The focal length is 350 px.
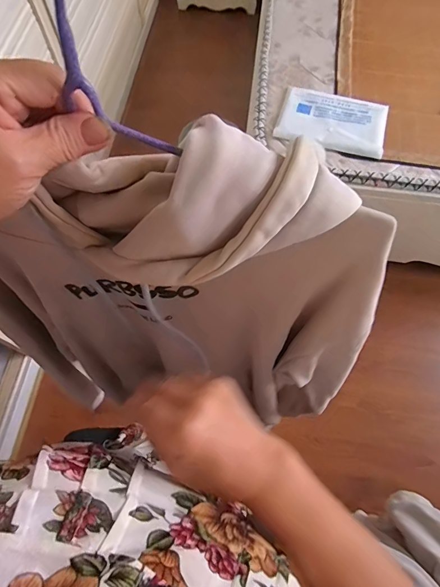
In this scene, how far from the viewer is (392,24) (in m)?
1.293

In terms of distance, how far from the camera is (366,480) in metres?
1.113

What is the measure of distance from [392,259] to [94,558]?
140.9 cm

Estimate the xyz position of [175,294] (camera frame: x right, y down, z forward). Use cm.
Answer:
(-4.7, 0.1, 36.9)

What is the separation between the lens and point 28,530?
191mm

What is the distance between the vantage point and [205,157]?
0.196m

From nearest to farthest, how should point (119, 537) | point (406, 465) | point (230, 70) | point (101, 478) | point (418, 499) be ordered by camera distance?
point (119, 537) < point (101, 478) < point (418, 499) < point (406, 465) < point (230, 70)

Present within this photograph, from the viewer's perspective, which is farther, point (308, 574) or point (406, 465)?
point (406, 465)

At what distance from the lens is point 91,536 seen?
19.7cm

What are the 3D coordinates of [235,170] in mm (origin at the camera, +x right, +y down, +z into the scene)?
(9, -70, 200)

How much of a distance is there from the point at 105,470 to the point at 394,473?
1152mm

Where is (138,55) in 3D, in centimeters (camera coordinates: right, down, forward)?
(-42.6, -123.9, 182.8)

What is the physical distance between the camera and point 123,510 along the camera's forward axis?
213 millimetres

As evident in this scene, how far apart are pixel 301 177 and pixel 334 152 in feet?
3.047

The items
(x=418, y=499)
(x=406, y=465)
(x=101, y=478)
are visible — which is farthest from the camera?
(x=406, y=465)

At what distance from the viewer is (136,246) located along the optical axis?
24.1 cm

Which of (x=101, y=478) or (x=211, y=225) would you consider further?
(x=101, y=478)

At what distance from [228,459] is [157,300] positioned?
18.6 cm

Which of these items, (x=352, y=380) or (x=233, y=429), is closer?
(x=233, y=429)

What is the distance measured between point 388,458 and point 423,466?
10.3cm

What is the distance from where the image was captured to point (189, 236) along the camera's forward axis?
0.215m

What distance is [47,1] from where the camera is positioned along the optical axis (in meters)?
1.062

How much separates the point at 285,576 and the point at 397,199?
1066 millimetres
